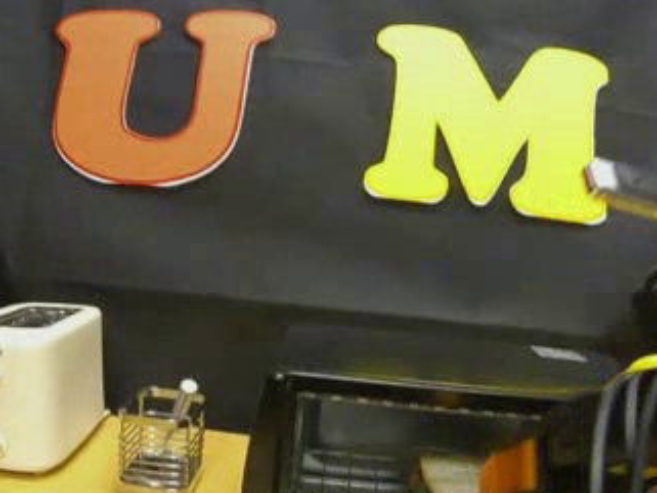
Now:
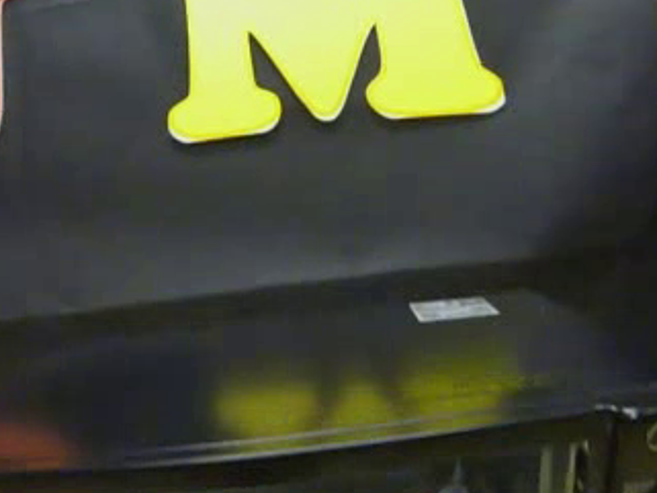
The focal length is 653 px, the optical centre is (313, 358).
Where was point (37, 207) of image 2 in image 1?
[250, 216]
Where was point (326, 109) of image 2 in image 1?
[479, 196]
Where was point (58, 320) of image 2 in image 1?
[242, 304]
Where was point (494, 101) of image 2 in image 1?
[597, 217]
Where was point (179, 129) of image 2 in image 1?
[370, 185]
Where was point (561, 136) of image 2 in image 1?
[640, 252]
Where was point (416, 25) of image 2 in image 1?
[557, 146]
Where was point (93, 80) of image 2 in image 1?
[312, 129]
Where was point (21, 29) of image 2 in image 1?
[264, 71]
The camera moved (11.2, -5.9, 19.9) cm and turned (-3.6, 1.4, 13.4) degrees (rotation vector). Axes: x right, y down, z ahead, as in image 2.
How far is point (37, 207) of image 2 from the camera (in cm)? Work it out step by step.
Same point in image 1: (250, 216)
Lens distortion: too large to triangulate
Estimated depth: about 55.5 cm
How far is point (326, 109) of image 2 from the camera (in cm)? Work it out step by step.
Same point in image 1: (479, 196)
Lens distortion: too large to triangulate
Estimated depth: about 55.4 cm
